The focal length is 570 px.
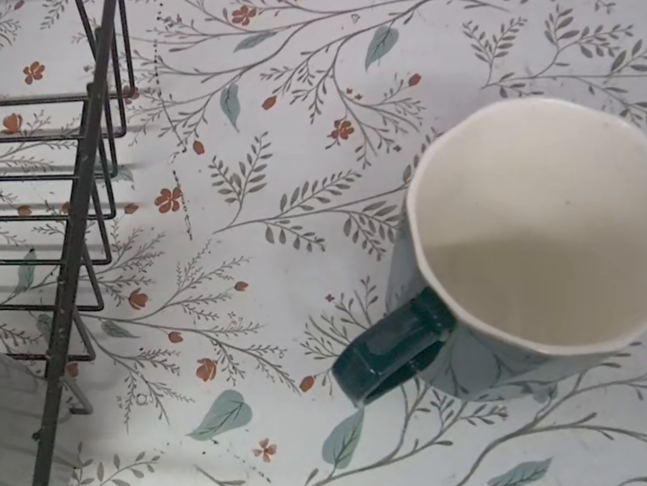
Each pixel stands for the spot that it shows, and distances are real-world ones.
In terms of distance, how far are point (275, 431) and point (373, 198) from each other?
13.2 centimetres

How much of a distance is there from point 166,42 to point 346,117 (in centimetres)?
13.1

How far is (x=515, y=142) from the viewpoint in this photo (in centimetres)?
21.6

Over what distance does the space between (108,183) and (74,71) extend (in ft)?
0.306

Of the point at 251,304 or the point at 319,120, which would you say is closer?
the point at 251,304

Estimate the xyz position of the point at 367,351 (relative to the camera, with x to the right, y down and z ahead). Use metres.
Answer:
(0.013, 0.035, 0.194)

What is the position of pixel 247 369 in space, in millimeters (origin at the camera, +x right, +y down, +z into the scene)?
(-40, 62, 288)

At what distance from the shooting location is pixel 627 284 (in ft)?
0.649

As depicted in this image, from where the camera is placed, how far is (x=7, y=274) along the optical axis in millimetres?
306

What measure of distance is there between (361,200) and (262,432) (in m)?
0.132

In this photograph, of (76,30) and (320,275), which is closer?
(320,275)

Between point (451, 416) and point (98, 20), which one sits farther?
point (98, 20)

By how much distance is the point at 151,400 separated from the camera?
279mm

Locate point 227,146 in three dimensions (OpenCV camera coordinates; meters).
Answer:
(-0.060, -0.053, 0.345)

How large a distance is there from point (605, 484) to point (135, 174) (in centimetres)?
28.2

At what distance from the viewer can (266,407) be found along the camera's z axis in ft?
0.921

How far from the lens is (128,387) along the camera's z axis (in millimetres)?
281

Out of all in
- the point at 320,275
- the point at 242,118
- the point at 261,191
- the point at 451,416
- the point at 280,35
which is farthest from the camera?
the point at 280,35

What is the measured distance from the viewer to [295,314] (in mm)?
302

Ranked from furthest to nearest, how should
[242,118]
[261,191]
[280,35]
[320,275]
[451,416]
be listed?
[280,35], [242,118], [261,191], [320,275], [451,416]

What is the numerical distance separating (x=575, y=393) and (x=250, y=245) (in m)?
0.171

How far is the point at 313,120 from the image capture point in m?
0.353

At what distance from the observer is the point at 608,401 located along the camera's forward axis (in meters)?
0.290
